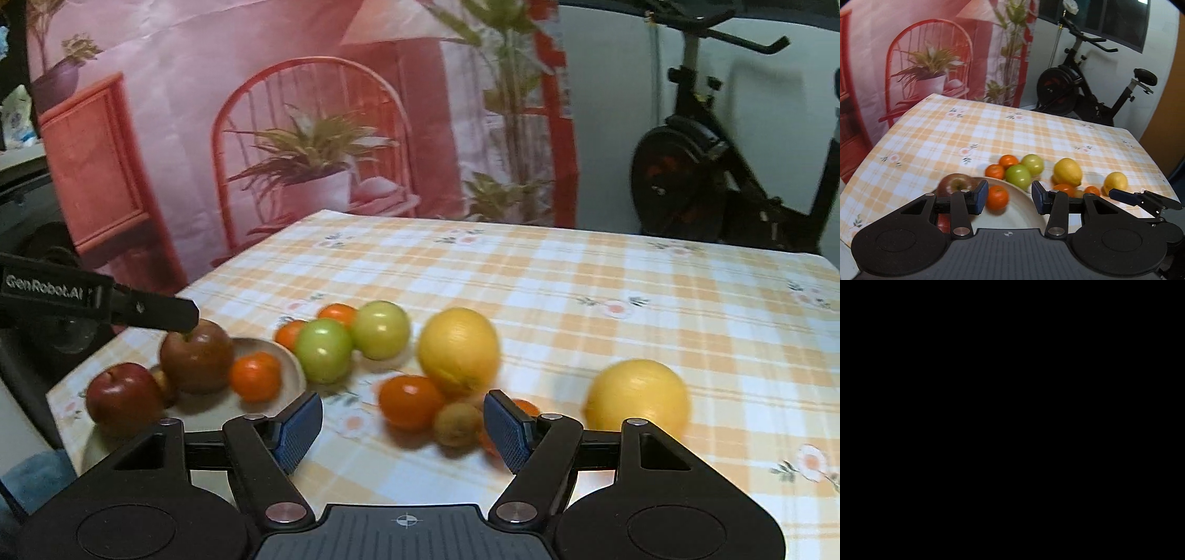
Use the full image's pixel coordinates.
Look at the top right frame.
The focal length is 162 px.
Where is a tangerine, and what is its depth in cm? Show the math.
Pixel: (997, 197)
Edges: (996, 211), (1000, 185)
Apparent size = √((1000 − 996)² + (211 − 185)²) = 26 px
Physical size ≈ 4.0 cm
Depth = focal length × physical size / apparent size = 162 × 4.0 / 26 = 24.9 cm
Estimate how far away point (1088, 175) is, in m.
0.34
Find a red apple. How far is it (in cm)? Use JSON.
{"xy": [955, 185], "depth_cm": 20.6}
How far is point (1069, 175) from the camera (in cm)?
27.9
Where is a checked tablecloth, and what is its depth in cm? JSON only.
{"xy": [1034, 133], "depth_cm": 44.7}
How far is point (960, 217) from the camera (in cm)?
7.1
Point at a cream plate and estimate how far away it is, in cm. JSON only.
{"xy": [1023, 213], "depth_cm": 24.2}
